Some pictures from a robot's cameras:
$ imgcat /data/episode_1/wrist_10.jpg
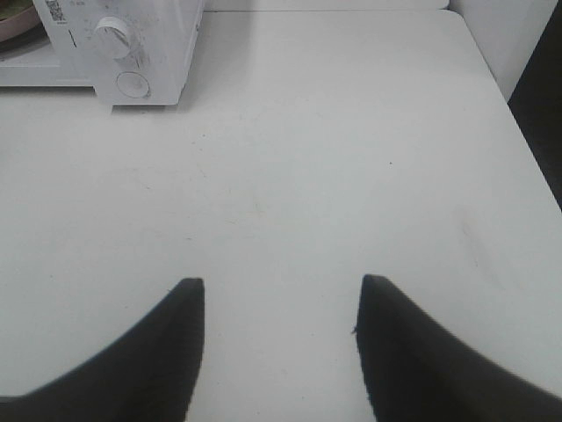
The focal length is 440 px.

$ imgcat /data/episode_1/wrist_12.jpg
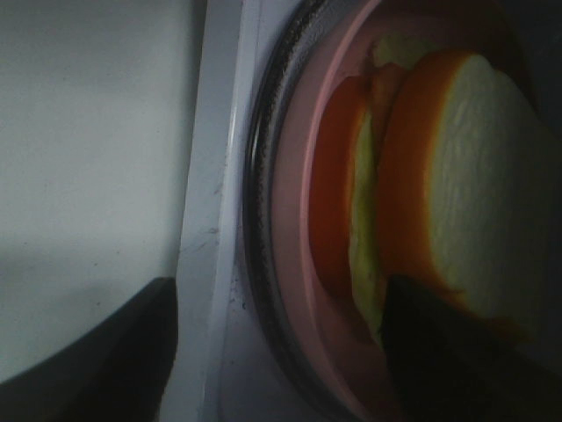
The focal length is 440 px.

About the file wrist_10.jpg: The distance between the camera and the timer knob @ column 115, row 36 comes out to 17 inches.
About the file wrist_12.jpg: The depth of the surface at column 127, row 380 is 3 inches.
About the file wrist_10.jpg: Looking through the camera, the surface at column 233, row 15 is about 27 inches away.
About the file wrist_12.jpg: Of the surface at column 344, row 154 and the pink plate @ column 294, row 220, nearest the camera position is the pink plate @ column 294, row 220.
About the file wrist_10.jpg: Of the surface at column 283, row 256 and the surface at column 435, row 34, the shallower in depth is the surface at column 283, row 256.
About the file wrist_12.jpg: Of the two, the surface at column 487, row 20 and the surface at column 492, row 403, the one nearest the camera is the surface at column 492, row 403.
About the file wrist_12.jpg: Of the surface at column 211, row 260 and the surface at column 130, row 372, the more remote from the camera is the surface at column 211, row 260.
